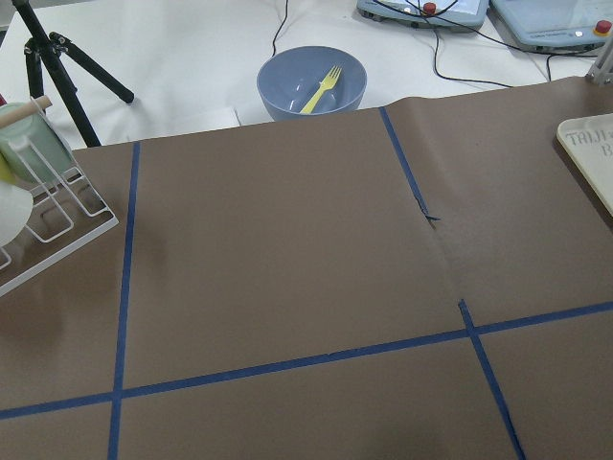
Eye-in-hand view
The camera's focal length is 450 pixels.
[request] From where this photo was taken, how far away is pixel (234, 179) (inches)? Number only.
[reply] 25.8
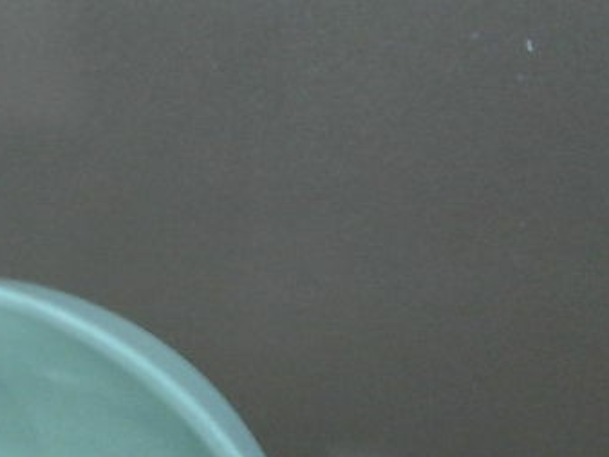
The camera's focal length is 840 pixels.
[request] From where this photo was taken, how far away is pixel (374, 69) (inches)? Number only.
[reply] 8.0
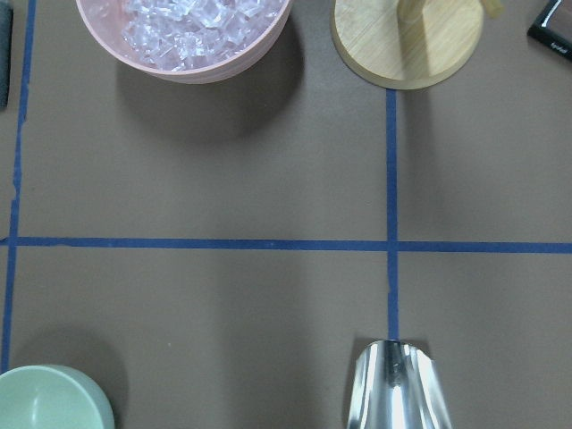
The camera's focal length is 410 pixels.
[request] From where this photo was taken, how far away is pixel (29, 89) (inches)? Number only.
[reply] 18.2
